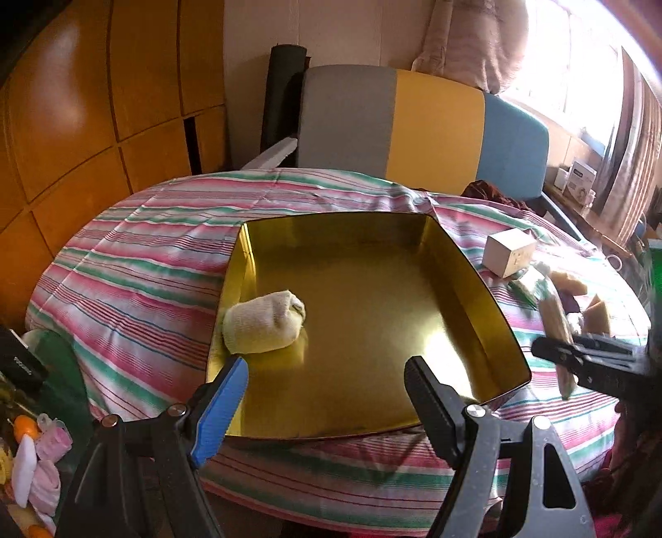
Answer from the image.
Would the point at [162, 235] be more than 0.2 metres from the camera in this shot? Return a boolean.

true

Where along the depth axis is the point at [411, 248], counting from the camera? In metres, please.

Its depth is about 0.370 metres.

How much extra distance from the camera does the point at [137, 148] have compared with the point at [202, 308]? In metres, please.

The gap is 0.333 metres.

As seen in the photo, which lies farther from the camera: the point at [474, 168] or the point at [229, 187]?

The point at [474, 168], by depth.

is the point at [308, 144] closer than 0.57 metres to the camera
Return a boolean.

false

